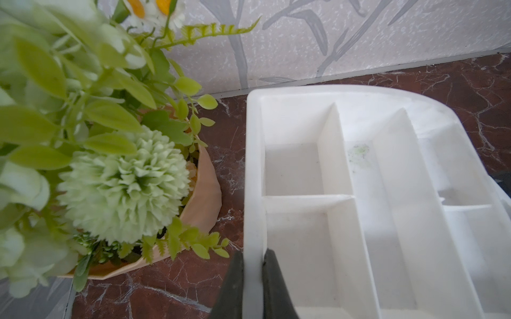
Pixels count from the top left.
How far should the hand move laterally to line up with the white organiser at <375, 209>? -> 9.8 cm right
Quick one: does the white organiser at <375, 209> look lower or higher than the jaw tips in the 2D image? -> Higher
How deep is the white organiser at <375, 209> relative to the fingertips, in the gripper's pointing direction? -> Approximately 5.0 cm
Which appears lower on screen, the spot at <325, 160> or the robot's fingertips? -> The robot's fingertips
